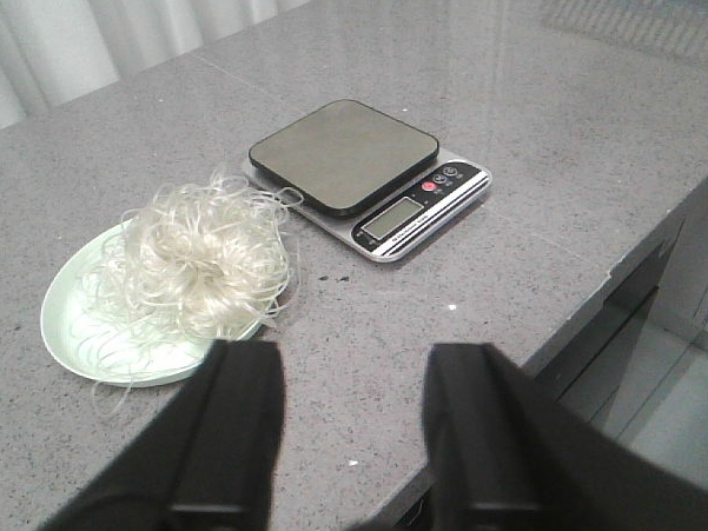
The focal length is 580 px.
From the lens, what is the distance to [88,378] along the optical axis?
1.276 feet

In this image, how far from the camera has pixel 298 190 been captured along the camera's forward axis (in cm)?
49.4

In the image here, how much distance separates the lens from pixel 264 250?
0.422 meters

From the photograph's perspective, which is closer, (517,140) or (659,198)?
(659,198)

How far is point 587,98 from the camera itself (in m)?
0.620

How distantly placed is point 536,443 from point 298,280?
0.388 m

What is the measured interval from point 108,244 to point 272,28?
484 mm

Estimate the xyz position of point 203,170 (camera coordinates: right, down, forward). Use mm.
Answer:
(-155, -98, 591)

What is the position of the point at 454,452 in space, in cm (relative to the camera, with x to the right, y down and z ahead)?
(1.6, 2.9, 9.1)

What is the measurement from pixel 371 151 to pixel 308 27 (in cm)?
39.6

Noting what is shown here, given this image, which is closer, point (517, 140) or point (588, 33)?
point (517, 140)

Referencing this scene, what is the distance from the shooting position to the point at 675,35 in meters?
0.703

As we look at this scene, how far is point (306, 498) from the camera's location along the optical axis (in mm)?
341

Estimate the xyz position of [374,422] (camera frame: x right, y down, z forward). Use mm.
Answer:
(13, 100, 372)

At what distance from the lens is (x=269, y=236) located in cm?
44.3

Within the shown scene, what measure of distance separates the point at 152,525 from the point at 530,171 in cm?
51.9

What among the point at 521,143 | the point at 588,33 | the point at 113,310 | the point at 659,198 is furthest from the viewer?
the point at 588,33

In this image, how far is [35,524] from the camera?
1.135ft

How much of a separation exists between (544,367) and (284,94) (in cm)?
44.6

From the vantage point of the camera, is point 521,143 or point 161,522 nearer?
point 161,522

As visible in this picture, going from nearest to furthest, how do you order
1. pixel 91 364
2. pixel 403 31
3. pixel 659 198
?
1. pixel 91 364
2. pixel 659 198
3. pixel 403 31

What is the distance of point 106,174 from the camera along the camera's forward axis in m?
0.600
